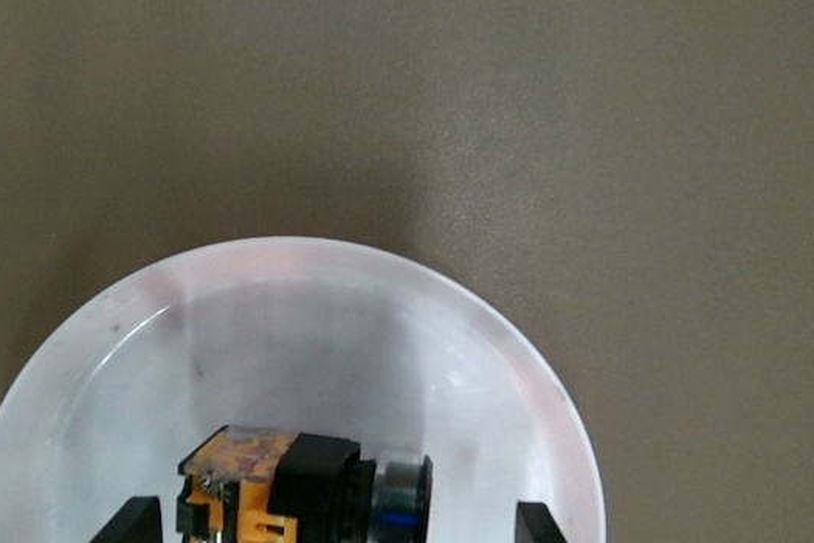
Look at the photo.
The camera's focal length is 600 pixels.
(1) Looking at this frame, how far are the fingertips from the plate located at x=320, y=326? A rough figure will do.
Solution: The Euclidean distance from the gripper fingertips to the plate located at x=320, y=326 is 6 cm.
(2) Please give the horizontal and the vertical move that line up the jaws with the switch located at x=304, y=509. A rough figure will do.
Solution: To face the switch located at x=304, y=509 head-on, the hand should translate 1 cm to the left and 1 cm up.
